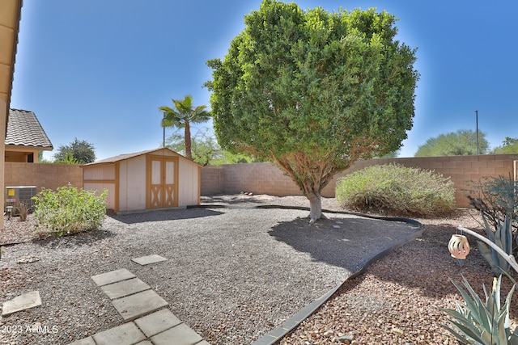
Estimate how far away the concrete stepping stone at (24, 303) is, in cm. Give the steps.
Edge pixels: (2, 308), (40, 297)
True size ≈ 37.7 cm
Size in the image = sqrt((40 - 2)^2 + (308 - 297)^2) = 40 px
Focal length ≈ 250 px
Depth = focal length * true size / size in the image = 250 * 37.7 / 40 = 235.6 cm
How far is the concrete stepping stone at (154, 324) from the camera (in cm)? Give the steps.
Edge pixels: (141, 330), (175, 315)
True size ≈ 31.4 cm
Size in the image = sqrt((175 - 141)^2 + (330 - 315)^2) = 37 px
Depth = focal length * true size / size in the image = 250 * 31.4 / 37 = 212.2 cm
